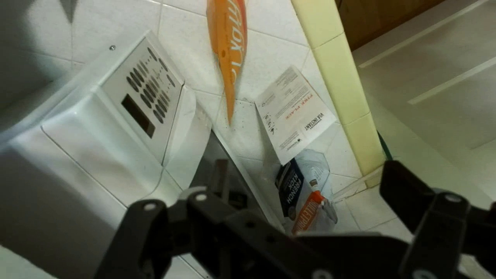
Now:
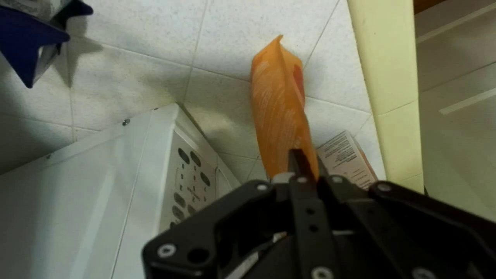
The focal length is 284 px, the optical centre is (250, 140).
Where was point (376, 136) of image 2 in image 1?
[319, 71]
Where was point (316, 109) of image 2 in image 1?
[263, 43]
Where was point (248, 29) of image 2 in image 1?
out of view
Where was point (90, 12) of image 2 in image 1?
out of view
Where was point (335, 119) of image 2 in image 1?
[281, 53]
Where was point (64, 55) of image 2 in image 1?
out of view
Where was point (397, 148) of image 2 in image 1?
[340, 84]
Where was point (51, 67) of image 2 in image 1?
[58, 4]
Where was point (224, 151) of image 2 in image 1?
[194, 87]
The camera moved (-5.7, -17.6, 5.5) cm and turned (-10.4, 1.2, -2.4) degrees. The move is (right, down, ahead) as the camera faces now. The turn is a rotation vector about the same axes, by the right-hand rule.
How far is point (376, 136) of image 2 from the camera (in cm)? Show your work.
Same point in image 1: (319, 71)
Lens distortion: small
Corrected for the turn = (319, 71) rotated by (10.4, -1.2, 2.4) degrees = (321, 17)
Disparity in y = 17 − 136 = -119 px
Pixels from centre = 17 − 140 = -123 px
Depth = (focal length × move down − pixels from centre × move ahead) / disparity = (284 × (-17.6) − (-123) × 5.5) / (-119) = (-4998.4 − (-676.5)) / (-119) = -4321.9 / (-119) = 36.3 cm
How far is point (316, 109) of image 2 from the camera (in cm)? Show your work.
Same point in image 1: (263, 43)
Lens distortion: small
Corrected for the turn = (263, 43) rotated by (10.4, -1.2, 2.4) degrees = (263, -18)
Disparity in y = -18 − 109 = -127 px
Pixels from centre = -18 − 140 = -158 px
Depth = (focal length × move down − pixels from centre × move ahead) / disparity = (284 × (-17.6) − (-158) × 5.5) / (-127) = (-4998.4 − (-869)) / (-127) = -4129.4 / (-127) = 32.5 cm
